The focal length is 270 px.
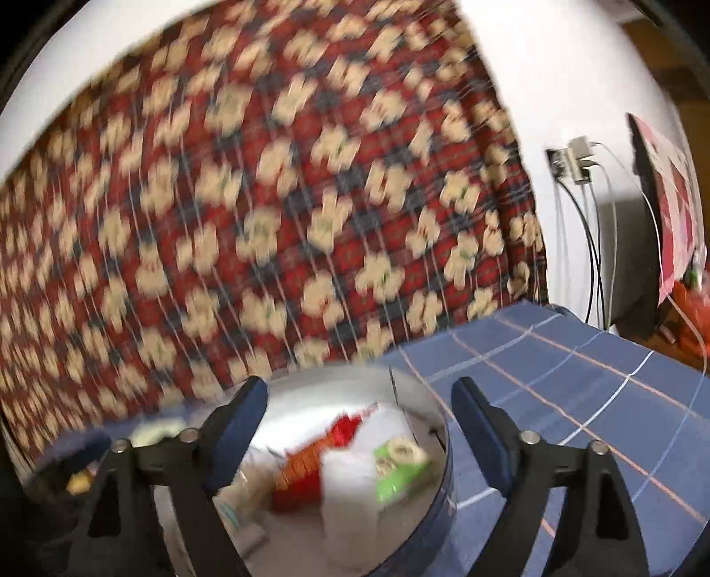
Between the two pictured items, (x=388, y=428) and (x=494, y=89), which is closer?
(x=388, y=428)

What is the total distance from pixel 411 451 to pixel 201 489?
0.172 metres

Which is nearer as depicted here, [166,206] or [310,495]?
[310,495]

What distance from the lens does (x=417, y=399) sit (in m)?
0.246

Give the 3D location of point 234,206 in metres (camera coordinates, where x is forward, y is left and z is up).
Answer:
(0.344, 0.178, 0.142)

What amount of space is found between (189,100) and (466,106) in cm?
47.3

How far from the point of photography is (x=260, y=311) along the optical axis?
394 millimetres

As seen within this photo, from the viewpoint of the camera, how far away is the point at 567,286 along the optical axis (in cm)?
50.1

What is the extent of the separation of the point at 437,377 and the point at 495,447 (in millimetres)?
283

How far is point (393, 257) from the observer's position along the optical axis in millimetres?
411

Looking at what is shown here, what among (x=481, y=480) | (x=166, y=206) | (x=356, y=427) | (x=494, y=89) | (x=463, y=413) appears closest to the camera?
(x=463, y=413)

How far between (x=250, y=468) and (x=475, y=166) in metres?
0.531

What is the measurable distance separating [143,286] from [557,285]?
802 millimetres

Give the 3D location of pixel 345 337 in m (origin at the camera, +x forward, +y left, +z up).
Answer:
(0.432, 0.020, -0.050)

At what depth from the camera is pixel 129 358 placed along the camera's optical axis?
34.4 cm

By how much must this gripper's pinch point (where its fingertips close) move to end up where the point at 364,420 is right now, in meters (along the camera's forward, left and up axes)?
(0.150, -0.006, -0.088)

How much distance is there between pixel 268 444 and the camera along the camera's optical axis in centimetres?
27.6

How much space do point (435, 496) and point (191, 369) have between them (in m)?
0.418

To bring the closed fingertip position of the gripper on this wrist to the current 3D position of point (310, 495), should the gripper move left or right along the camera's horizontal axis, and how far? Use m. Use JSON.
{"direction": "left", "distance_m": 0.037}

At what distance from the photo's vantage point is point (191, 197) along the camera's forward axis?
32.2 cm

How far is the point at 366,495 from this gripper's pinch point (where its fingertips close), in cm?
7.4

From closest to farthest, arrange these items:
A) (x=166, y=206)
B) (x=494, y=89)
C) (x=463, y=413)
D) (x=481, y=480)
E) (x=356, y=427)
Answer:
(x=463, y=413), (x=481, y=480), (x=356, y=427), (x=166, y=206), (x=494, y=89)

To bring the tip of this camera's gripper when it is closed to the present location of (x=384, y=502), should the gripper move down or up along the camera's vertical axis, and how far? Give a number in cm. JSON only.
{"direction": "down", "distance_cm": 9.9}

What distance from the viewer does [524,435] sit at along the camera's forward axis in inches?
2.67

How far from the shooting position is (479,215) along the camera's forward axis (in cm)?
42.1

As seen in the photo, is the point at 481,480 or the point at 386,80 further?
the point at 386,80

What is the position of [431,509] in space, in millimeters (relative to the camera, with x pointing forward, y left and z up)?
(104, -37, -102)
